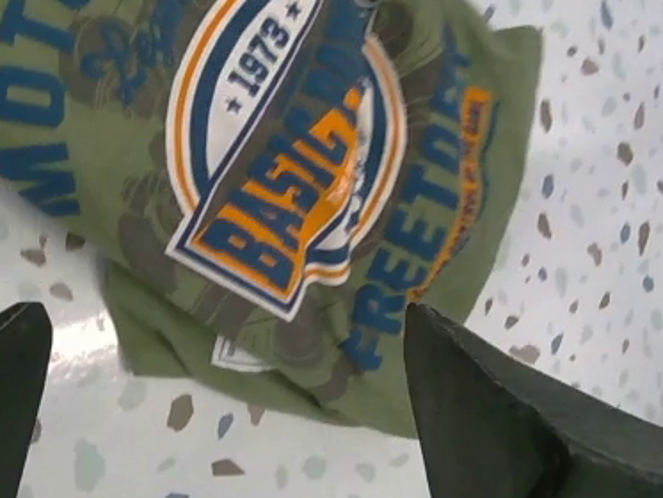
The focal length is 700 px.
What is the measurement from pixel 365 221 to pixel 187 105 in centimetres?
9.4

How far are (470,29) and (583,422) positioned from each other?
1.024 feet

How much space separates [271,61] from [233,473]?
18.6cm

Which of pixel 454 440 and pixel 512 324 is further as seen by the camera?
pixel 512 324

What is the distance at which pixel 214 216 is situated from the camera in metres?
0.27

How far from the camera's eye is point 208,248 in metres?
0.27

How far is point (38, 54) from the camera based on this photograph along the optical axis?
0.23 m

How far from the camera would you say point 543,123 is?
455mm

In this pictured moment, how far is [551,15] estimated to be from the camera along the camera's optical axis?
456 mm

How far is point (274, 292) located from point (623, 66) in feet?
1.18

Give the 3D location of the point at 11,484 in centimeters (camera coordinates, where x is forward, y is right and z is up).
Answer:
(12.2, -5.8, -4.2)

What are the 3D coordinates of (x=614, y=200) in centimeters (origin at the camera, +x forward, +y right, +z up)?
(51.5, 20.1, 3.6)

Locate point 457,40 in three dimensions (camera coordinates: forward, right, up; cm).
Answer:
(35.4, 6.4, 10.7)

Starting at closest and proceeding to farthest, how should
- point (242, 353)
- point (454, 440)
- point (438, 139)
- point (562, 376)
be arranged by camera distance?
1. point (454, 440)
2. point (242, 353)
3. point (438, 139)
4. point (562, 376)

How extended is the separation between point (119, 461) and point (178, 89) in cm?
15.4

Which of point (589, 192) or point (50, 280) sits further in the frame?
point (589, 192)

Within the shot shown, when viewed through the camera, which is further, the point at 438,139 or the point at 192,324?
the point at 438,139

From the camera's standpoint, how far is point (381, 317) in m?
0.32

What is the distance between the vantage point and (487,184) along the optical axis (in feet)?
1.17

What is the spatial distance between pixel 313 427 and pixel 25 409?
235mm

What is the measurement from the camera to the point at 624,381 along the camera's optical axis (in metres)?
0.54

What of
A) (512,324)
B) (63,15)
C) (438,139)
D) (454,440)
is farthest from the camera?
(512,324)

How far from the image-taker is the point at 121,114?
0.807 ft
